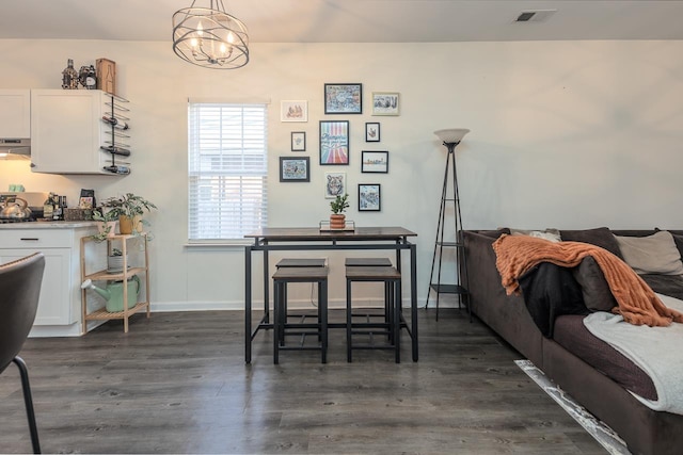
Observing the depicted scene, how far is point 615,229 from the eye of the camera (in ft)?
11.5

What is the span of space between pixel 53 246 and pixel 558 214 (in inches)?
186

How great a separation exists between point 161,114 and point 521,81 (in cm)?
374

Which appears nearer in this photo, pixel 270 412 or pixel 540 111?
pixel 270 412

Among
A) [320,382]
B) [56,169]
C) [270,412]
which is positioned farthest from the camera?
[56,169]

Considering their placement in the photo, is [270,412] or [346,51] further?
[346,51]

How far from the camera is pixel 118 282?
9.87 feet

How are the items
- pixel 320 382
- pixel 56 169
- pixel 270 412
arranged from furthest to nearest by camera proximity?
1. pixel 56 169
2. pixel 320 382
3. pixel 270 412

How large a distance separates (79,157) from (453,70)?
3.73 metres

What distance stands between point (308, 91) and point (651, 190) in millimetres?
3766

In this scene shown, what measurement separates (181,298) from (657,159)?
522 centimetres

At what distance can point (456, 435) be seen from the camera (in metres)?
1.53

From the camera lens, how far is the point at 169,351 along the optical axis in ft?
8.04

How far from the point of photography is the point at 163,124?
3363 millimetres

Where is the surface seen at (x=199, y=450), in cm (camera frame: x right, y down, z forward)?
(-63, 98, 144)

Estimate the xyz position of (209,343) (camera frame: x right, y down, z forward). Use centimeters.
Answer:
(-104, 91, 258)

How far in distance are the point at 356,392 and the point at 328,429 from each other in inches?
13.8

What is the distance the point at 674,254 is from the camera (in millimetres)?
2898

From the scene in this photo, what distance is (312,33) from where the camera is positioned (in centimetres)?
320

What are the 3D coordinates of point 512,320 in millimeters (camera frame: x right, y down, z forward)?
(1225, 664, 2348)

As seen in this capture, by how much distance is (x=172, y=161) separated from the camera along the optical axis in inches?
133

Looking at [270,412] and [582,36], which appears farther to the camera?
[582,36]

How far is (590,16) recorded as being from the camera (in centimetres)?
298
